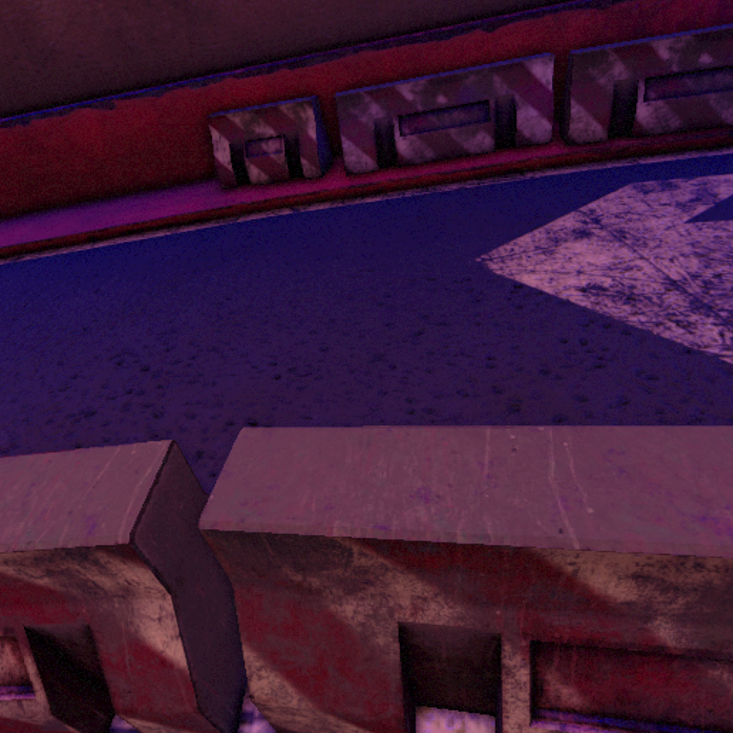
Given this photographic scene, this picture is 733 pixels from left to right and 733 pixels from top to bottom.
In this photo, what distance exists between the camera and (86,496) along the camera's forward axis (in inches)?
43.6

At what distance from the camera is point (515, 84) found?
17.2ft

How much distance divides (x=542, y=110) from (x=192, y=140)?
4737 mm

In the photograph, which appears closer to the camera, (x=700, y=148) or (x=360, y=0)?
(x=700, y=148)

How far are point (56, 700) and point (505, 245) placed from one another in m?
3.81

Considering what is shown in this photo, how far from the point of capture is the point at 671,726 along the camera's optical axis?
1068mm

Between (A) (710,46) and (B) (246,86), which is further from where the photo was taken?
(B) (246,86)

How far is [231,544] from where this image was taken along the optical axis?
1.02m

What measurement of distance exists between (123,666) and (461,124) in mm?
5863

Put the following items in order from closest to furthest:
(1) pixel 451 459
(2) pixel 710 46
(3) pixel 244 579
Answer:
(1) pixel 451 459, (3) pixel 244 579, (2) pixel 710 46

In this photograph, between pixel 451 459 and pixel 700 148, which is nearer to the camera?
pixel 451 459

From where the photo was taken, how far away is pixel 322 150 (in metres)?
5.82

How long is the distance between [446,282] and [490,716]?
2690 mm

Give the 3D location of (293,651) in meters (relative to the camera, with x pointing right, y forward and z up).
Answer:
(-0.19, 1.16, -0.72)

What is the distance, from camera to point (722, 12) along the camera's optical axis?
5.46m

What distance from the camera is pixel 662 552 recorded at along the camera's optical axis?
84 centimetres

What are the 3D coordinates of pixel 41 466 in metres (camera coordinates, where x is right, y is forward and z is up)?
(-0.89, 1.21, -0.27)

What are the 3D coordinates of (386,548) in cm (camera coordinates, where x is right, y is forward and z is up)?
(4, 95, -37)

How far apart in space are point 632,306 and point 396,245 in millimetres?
1998

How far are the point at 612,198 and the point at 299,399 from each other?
11.6 feet

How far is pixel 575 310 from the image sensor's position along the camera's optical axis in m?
2.96

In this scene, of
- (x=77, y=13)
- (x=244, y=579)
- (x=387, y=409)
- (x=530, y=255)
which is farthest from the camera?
(x=77, y=13)

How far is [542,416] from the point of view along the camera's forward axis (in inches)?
90.3
